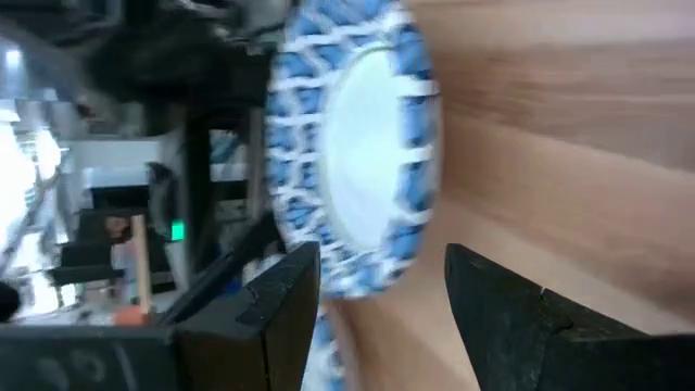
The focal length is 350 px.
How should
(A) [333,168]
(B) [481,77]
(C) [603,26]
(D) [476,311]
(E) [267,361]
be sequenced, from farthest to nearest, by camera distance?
(A) [333,168] > (B) [481,77] > (C) [603,26] > (D) [476,311] > (E) [267,361]

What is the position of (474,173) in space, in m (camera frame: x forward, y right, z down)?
(0.149, 0.052, -0.010)

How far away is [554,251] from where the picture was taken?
12.5cm

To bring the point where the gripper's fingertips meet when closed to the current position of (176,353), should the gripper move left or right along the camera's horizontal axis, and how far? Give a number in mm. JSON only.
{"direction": "left", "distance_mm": 28}

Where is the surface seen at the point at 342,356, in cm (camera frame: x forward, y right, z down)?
(24.9, -0.7, 11.3)

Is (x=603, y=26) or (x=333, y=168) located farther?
(x=333, y=168)

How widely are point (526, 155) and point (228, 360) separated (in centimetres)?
12.2

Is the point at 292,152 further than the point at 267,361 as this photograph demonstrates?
Yes

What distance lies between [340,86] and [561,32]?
0.129 metres

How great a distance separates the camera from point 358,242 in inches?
8.47

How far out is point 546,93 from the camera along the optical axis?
122 mm

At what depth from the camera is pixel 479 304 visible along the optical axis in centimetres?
8.1

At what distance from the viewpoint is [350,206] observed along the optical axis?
0.733 ft

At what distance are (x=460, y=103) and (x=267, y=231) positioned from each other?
0.797 feet

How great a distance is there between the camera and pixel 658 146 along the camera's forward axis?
9.8 centimetres

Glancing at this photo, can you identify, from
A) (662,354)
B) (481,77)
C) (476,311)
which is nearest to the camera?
(662,354)

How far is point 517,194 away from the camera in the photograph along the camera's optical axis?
0.441 ft

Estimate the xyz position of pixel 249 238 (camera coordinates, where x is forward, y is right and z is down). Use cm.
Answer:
(34.6, -10.1, 4.0)

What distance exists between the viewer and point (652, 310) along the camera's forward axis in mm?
103

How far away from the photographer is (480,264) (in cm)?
8.6

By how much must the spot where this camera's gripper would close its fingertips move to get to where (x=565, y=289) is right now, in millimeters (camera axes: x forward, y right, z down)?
(14, 64, 14)

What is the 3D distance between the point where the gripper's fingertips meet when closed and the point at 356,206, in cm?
11.0

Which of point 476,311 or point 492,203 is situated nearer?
point 476,311

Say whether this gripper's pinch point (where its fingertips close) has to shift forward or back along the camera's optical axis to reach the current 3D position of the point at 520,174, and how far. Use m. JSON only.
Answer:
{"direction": "forward", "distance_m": 0.023}

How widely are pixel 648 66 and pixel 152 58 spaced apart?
11.90 inches

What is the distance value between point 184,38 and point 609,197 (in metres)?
0.303

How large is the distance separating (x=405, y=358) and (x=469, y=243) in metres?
0.084
